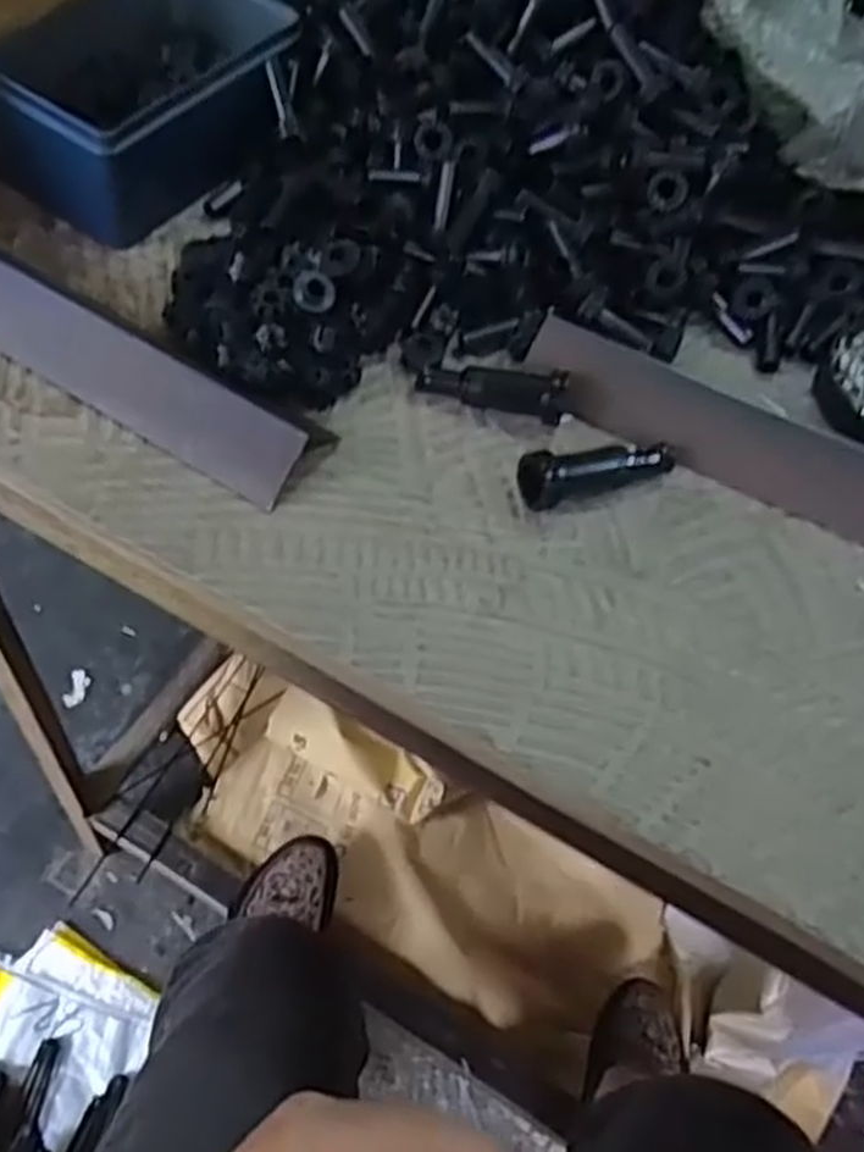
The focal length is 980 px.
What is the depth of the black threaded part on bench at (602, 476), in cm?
40.7
